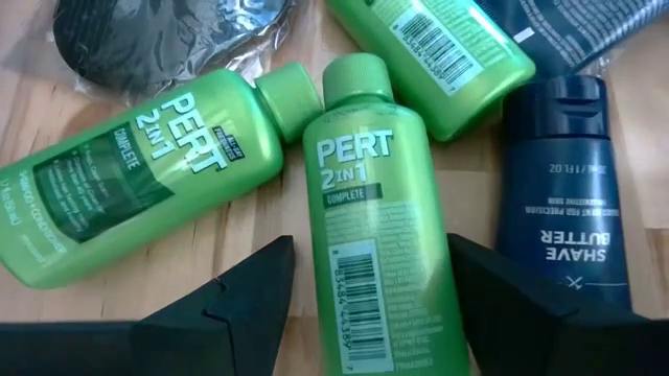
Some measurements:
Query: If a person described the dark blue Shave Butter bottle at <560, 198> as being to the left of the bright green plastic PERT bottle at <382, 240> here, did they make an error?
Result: yes
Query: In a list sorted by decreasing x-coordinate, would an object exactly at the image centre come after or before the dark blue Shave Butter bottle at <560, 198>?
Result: after
